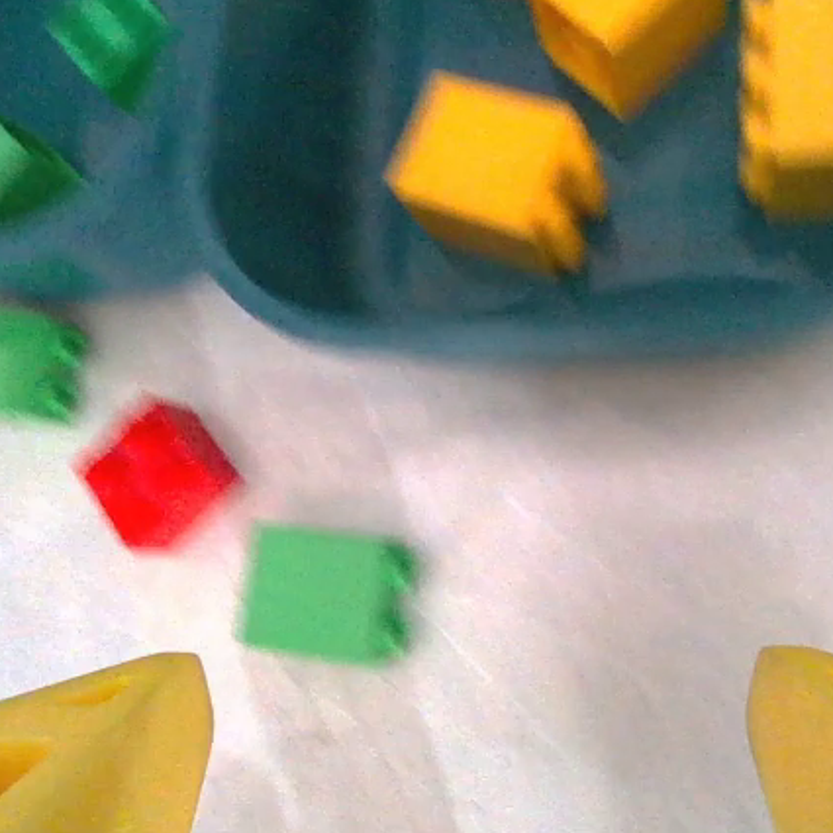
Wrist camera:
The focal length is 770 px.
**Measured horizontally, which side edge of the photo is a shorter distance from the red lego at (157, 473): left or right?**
Left

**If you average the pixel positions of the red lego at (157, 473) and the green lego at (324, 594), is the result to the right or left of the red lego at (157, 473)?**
Right

